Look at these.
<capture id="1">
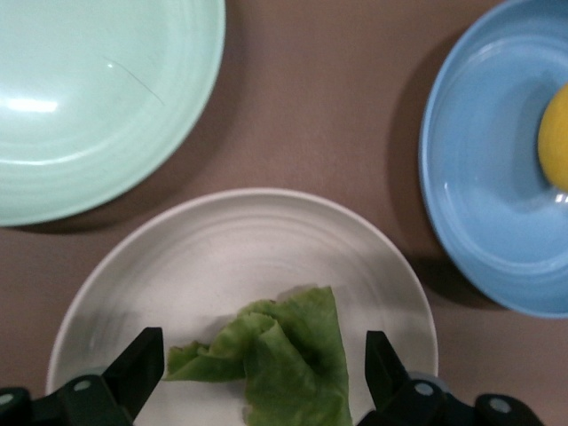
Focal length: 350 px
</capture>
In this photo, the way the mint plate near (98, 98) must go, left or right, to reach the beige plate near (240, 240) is right.
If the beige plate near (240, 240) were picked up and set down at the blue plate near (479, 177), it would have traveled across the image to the right.
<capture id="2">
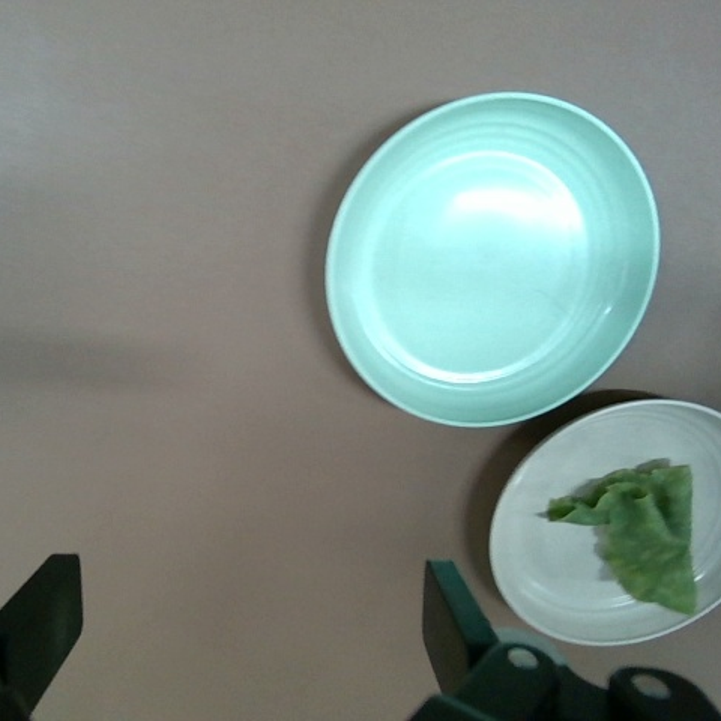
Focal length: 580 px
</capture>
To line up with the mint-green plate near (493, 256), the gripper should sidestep right.
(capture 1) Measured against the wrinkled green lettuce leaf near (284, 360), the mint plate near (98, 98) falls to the left in the image.
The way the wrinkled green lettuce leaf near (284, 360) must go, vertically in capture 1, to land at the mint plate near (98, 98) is up.
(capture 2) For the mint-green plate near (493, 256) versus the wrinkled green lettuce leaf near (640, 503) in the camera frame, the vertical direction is up.
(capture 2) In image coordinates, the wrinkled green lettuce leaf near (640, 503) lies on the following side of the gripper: right.
